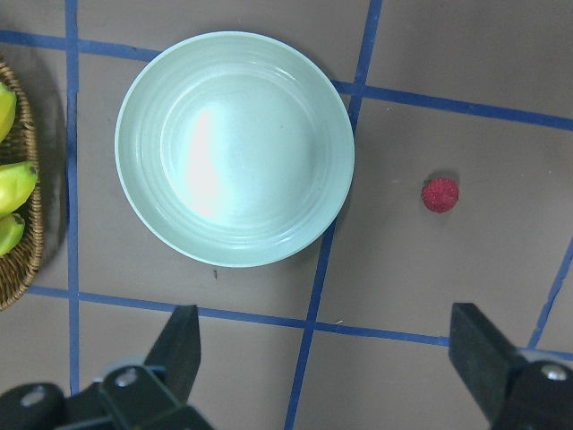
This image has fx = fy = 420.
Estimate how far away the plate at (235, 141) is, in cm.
34.8
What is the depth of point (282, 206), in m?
0.384
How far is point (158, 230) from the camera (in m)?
0.371
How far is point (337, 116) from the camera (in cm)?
34.4
